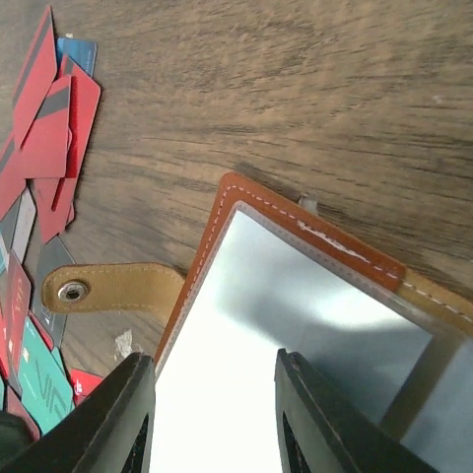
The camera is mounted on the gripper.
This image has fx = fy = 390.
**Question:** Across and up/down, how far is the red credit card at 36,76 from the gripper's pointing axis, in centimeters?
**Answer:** The gripper should go 11.4 cm to the left and 6.1 cm up.

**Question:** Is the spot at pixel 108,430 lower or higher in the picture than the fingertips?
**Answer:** The spot at pixel 108,430 is lower in the picture.

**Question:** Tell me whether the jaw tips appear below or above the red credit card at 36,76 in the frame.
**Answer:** The jaw tips appear below the red credit card at 36,76 in the frame.

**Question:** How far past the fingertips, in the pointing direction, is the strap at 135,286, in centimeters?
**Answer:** 4.4 cm in the pointing direction.

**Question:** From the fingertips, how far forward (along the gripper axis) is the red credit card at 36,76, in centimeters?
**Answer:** About 19.0 cm, forward only.

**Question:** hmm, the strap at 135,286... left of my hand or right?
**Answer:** Confirmed: left.

